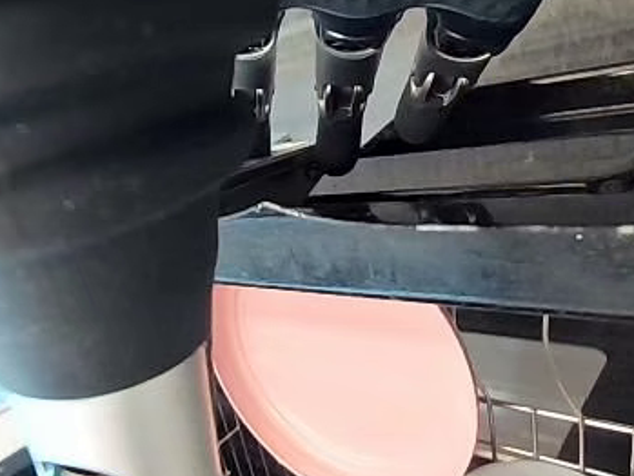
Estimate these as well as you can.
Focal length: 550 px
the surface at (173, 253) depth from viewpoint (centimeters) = 6.9
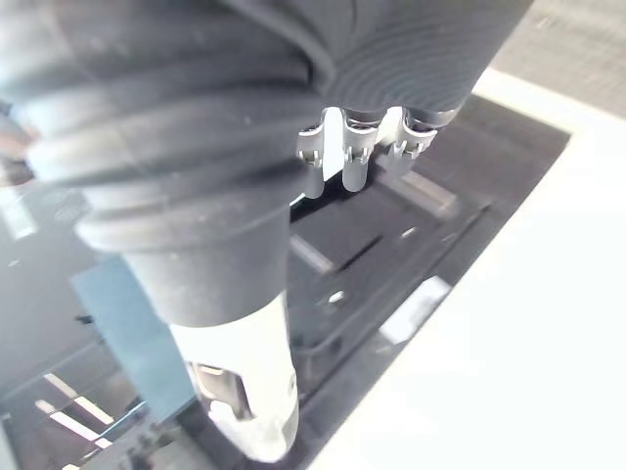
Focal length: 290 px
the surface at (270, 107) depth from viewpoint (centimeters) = 4.3
